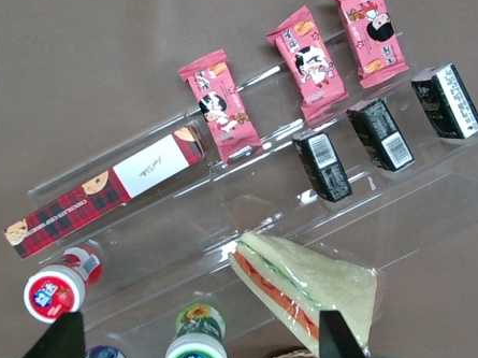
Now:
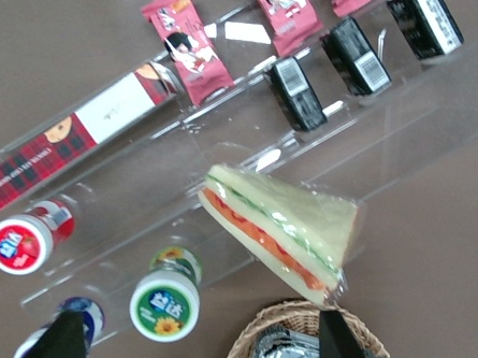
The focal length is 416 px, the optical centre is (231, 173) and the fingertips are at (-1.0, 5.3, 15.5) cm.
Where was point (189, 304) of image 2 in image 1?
out of view
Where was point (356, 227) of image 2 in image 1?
[377, 299]
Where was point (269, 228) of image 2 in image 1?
[297, 298]
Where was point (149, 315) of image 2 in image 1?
out of view
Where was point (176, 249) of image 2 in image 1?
[203, 307]
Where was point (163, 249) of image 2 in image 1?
[190, 306]
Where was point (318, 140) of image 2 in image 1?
[343, 210]
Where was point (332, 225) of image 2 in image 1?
[357, 299]
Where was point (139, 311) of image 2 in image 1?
out of view
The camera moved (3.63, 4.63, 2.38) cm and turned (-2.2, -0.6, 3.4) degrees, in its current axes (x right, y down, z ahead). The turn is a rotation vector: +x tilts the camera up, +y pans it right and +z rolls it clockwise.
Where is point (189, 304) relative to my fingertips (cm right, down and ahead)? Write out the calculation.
Same point in image 1: out of view, so can't triangulate
Estimated depth ≈ 32.9 cm
Right of the camera = (x - centre x) · depth / focal length = (189 - 231) · 32.9 / 416 = -3.3 cm
Down from the camera = (y - centre y) · depth / focal length = (304 - 173) · 32.9 / 416 = 10.4 cm
Offset = (right, down, depth) - fingertips = (-3.3, 10.4, 32.9) - (-1.0, 5.3, 15.5) = (-2.3, 5.1, 17.4) cm
If I closed now, would that point be between the fingertips? no
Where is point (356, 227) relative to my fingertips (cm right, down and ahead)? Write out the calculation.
Same point in image 1: (377, 299)
Lens distortion: small
With the camera's turn undone = (377, 299) rotated by (2.2, 0.6, -3.4) degrees = (387, 273)
Shift in y = 273 - 227 = 46 px
Pixels from centre = 273 - 173 = 100 px
Depth = (focal length · move down - pixels from centre · move ahead) / shift = (416 · 4.63 - 100 · 2.38) / 46 = (1926.08 - 238) / 46 = 1688.08 / 46 = 36.7 cm
Right of the camera = (x - centre x) · depth / focal length = (356 - 231) · 36.7 / 416 = 11.0 cm
Down from the camera = (y - centre y) · depth / focal length = (227 - 173) · 36.7 / 416 = 4.8 cm
Offset = (right, down, depth) - fingertips = (11.0, 4.8, 36.7) - (-1.0, 5.3, 15.5) = (12.0, -0.5, 21.2) cm
If I closed now, would that point be between the fingertips? no
